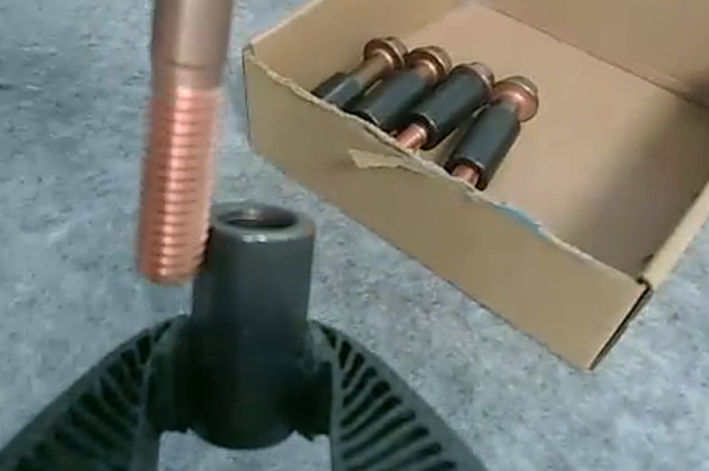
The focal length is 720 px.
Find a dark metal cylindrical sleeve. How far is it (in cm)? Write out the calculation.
Position in the image: (483, 149)
Edge pixels: (469, 130), (506, 155)
Size in the image = √((506 − 469)² + (155 − 130)²) = 45 px
Physical size ≈ 1.7 cm
Distance from the camera = focal length × physical size ÷ size in the image = 720 × 1.7 ÷ 45 = 27.2 cm
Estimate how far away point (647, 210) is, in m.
0.274
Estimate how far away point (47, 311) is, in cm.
24.3
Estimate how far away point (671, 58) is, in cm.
31.1
